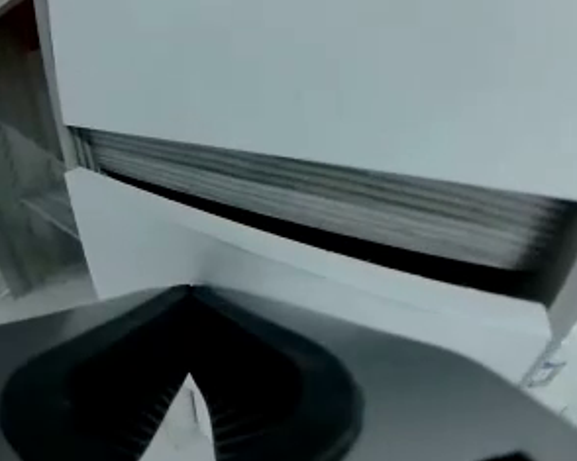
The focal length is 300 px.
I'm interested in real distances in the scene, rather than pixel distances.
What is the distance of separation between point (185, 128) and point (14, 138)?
732mm

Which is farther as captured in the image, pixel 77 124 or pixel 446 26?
pixel 77 124

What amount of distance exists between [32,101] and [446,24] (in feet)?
2.641

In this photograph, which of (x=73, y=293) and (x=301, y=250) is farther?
(x=73, y=293)

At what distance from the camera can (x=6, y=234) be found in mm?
533

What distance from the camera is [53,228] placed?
656mm

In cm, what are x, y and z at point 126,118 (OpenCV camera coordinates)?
(-5.8, -4.0, 9.1)

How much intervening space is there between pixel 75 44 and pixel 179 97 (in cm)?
6.1

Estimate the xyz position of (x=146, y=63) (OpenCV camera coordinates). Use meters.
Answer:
(-0.043, -0.052, 0.075)

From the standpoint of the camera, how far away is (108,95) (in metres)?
0.088

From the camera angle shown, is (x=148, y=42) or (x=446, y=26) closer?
(x=446, y=26)

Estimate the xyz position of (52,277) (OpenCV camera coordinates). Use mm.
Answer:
(-654, 177, 693)

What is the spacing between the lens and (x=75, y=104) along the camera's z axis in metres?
0.098

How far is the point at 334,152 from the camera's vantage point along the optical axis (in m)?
0.069

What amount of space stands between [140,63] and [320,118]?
0.062 m

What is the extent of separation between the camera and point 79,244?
75.3 centimetres

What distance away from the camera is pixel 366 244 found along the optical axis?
0.335ft

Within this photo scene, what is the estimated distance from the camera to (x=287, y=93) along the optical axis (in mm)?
64

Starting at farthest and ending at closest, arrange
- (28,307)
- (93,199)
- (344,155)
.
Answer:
(28,307), (93,199), (344,155)

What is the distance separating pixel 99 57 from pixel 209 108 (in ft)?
0.180

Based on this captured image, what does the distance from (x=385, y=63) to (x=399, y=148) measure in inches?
0.71

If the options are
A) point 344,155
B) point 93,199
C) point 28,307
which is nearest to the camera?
point 344,155

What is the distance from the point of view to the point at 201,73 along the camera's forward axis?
70mm
